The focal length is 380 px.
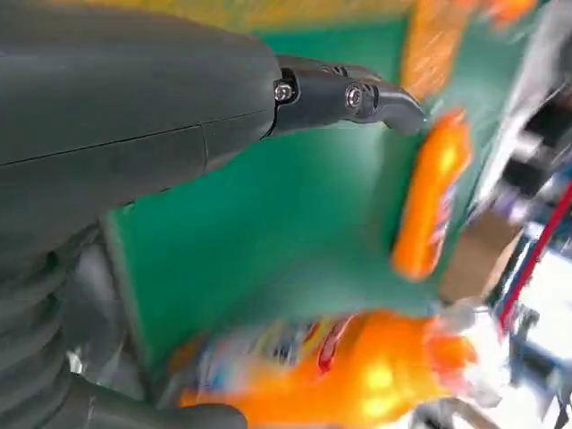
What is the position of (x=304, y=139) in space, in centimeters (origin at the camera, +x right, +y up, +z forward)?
(1.8, 6.9, 35.5)

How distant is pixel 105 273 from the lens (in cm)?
27.4

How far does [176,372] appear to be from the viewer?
14.07 inches

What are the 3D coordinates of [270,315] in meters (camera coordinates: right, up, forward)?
(-0.018, -0.121, 0.463)

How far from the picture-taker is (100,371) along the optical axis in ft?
1.037

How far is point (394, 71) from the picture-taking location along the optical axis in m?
0.400

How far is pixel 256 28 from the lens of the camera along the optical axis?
26.3 cm

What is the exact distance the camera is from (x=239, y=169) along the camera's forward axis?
1.040 ft

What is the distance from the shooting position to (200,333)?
383mm

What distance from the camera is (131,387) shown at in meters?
0.349

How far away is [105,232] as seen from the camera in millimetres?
261

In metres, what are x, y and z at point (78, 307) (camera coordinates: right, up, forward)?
(-0.141, -0.063, 0.273)
